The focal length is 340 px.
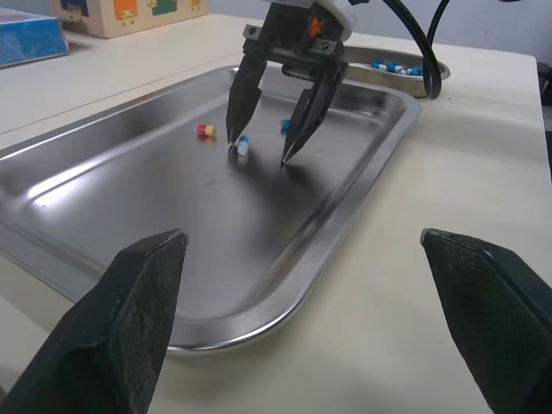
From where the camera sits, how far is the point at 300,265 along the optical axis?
0.139 meters

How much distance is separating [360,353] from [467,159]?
7.70 inches

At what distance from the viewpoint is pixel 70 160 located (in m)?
0.241

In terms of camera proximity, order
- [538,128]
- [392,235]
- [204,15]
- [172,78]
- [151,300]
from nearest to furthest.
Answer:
[151,300], [392,235], [538,128], [172,78], [204,15]

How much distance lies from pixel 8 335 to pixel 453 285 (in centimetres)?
16.1

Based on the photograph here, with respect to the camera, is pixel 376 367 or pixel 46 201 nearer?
pixel 376 367

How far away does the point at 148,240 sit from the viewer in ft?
0.287

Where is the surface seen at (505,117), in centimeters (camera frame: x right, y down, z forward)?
(22.2, -8.9, 32.9)

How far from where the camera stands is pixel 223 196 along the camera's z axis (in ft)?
0.715

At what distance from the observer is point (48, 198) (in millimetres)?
209

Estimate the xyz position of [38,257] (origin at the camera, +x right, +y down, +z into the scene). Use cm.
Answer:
(-10.1, 2.1, 14.1)

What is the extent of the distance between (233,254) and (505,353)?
0.127 meters

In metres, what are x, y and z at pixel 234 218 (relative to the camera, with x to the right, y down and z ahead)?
(-0.026, 0.006, 0.199)

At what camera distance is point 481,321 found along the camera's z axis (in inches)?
2.93

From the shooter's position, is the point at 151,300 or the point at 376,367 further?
the point at 376,367

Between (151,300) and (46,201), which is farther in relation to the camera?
(46,201)

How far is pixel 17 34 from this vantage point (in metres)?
0.423

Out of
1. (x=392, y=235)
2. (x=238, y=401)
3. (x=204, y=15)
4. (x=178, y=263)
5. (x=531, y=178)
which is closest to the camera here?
(x=178, y=263)

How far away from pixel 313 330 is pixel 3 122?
32.7cm

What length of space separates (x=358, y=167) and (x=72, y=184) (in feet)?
0.643

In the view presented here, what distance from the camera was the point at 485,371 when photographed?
73 mm

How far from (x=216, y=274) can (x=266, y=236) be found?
0.121 feet

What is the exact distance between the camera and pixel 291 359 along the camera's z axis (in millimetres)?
128
